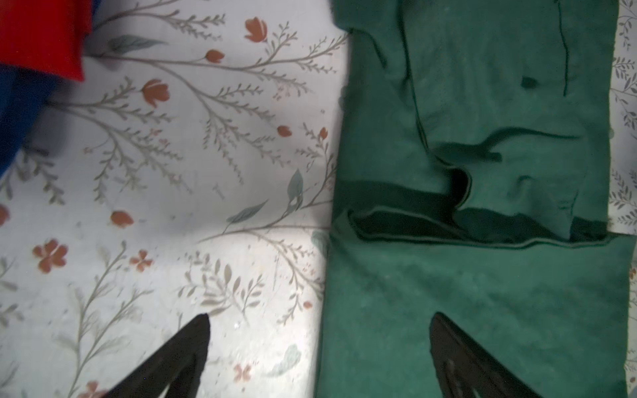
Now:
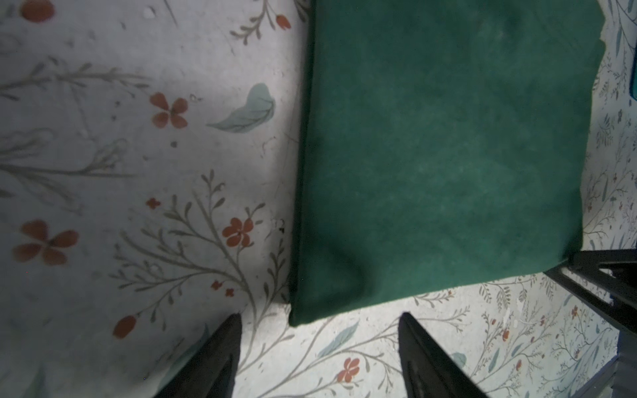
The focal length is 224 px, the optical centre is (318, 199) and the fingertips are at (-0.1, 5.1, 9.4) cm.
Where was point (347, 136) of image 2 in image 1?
[342, 386]
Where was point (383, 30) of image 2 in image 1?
[375, 312]
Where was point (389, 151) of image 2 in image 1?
[381, 384]
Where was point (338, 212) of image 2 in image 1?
out of view
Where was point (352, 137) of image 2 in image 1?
[346, 386]
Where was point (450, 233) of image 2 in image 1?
out of view
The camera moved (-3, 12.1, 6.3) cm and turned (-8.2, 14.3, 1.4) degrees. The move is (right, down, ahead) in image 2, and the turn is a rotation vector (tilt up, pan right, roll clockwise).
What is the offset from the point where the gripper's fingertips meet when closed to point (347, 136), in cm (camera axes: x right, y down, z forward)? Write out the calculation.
Same point in image 1: (342, 386)
Lens distortion: small, but non-square pixels can throw off triangulation
Depth ≈ 10.4 cm
Right of the camera ≈ 1.3 cm
Down from the camera ≈ -2.7 cm
From the fingertips = (right, down, depth) − fingertips = (1.3, -2.7, 10.4) − (-0.1, 5.1, 9.4) = (1.4, -7.8, 1.0) cm
Between the fingers? no
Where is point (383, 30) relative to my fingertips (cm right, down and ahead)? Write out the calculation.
Same point in image 1: (375, 312)
Lens distortion: small, but non-square pixels can throw off triangulation
Depth ≈ 10.3 cm
Right of the camera ≈ 3.0 cm
Down from the camera ≈ -7.3 cm
From the fingertips = (right, down, depth) − fingertips = (3.0, -7.3, 10.3) − (-0.1, 5.1, 9.4) = (3.1, -12.4, 0.9) cm
Between the fingers? no
